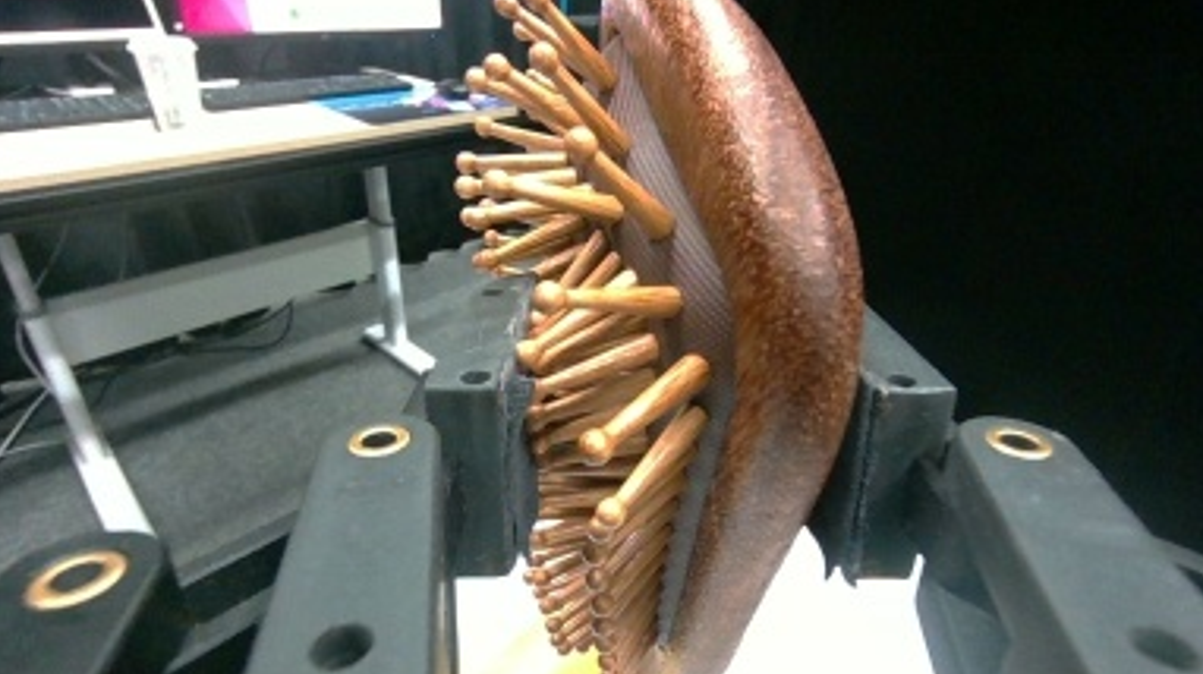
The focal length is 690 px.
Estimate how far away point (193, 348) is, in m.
1.91
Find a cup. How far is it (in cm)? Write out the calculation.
Position in the image: (162, 51)
Edges: (160, 37), (173, 127)
Span in the image = √((173 − 160)² + (127 − 37)²) = 91 px
Real span ≈ 13.0 cm
Depth = focal length × real span / span in the image = 690 × 13.0 / 91 = 98.6 cm
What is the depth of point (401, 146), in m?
1.14
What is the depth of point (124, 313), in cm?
143.6
